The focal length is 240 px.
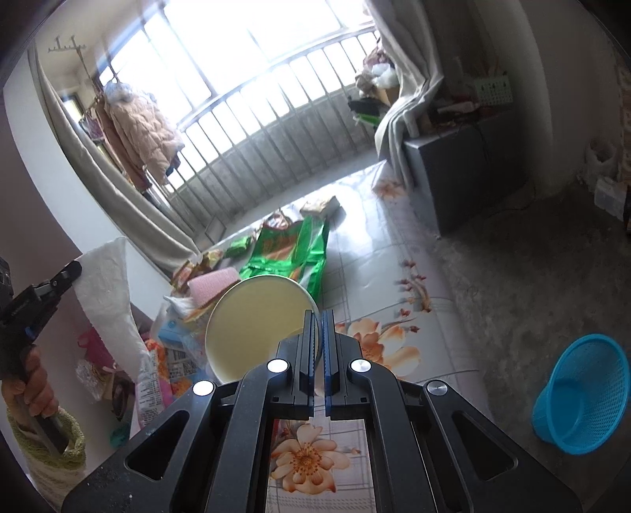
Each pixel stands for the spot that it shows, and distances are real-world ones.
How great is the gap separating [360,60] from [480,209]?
1534 mm

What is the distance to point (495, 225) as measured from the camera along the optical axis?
2.628ft

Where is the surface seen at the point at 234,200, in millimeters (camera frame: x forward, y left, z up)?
(2141, 825, 558)

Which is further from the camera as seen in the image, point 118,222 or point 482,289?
point 118,222

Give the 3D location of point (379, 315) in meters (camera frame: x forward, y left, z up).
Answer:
(0.269, -0.066, -0.065)

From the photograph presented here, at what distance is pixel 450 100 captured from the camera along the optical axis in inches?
28.42

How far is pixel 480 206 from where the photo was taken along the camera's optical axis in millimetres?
844

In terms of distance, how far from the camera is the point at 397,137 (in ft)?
2.519

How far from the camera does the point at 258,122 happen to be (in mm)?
1714

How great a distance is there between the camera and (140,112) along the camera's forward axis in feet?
3.661

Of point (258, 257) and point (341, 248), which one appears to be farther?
point (258, 257)

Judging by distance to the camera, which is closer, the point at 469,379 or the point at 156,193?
the point at 469,379

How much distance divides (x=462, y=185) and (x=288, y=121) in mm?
1532

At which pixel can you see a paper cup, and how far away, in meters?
(256,324), 0.132 meters

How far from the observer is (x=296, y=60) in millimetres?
1415

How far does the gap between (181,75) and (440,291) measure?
2.287 metres

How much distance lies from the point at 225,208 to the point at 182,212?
18.65 inches

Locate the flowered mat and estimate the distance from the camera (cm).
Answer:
[394,276], 29.6 cm

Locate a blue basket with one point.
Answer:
[584, 395]

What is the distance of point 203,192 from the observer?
6.699ft
